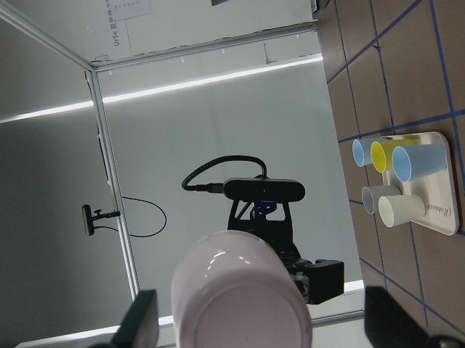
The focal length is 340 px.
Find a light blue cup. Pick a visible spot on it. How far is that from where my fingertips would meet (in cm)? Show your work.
Where the fingertips would meet: pixel (259, 297), depth ~ 16.0 cm
Light blue cup: pixel (415, 161), depth ~ 66.6 cm
Forward = object depth - fingertip depth = 66.6 - 16.0 = 50.6 cm
Right of the fingertips ~ 34.5 cm
Down from the fingertips ~ -8.1 cm
Distance = sqrt(forward**2 + right**2 + down**2) = sqrt(50.6**2 + 34.5**2 + (-8.1)**2) = 61.8 cm
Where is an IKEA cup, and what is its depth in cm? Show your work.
Position in the image: (404, 208)
Edge pixels: (379, 212), (424, 207)
Apparent size = sqrt((424 - 379)**2 + (212 - 207)**2) = 45 px
Actual size ~ 10.8 cm
Distance from the camera = focal length * actual size / apparent size = 340 * 10.8 / 45 = 81.6 cm
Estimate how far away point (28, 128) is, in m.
2.34
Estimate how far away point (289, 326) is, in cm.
18.6
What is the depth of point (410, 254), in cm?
92.3
